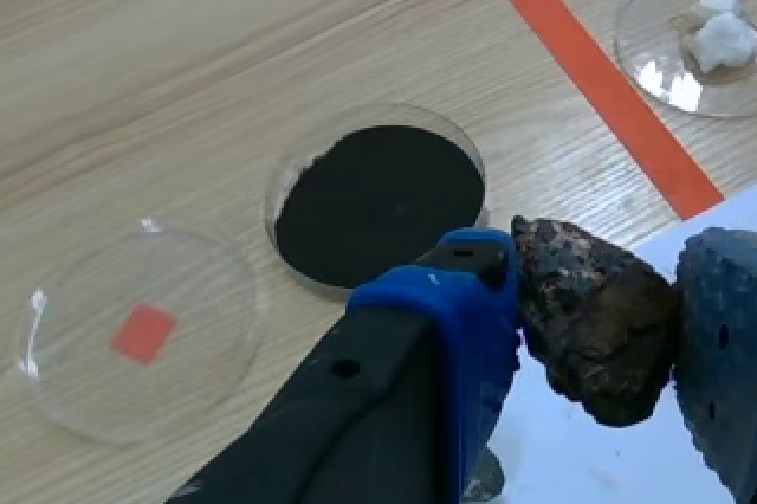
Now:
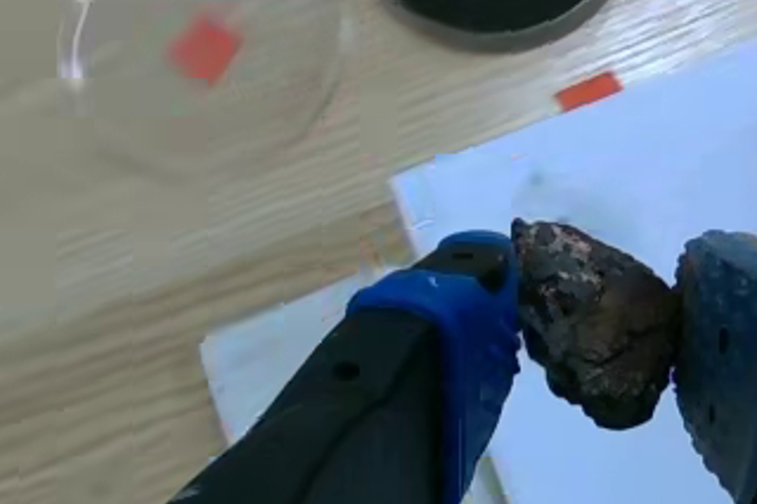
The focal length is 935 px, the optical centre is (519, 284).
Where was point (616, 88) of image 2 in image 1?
hidden
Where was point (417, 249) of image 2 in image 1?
hidden
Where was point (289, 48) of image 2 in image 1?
[215, 323]
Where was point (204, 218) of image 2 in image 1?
[148, 477]
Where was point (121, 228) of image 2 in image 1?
[74, 496]
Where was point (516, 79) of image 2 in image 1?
hidden
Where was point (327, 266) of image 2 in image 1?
out of view
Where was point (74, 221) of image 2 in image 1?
[32, 496]
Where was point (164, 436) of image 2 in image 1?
out of view
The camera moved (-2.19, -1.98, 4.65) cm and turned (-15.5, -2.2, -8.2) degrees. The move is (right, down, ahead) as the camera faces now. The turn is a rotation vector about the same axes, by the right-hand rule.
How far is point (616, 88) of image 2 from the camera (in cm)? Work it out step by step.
Same point in image 1: hidden, so can't triangulate
Depth ≈ 29.0 cm
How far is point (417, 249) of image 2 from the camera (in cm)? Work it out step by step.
Same point in image 1: hidden, so can't triangulate
Depth ≈ 28.0 cm
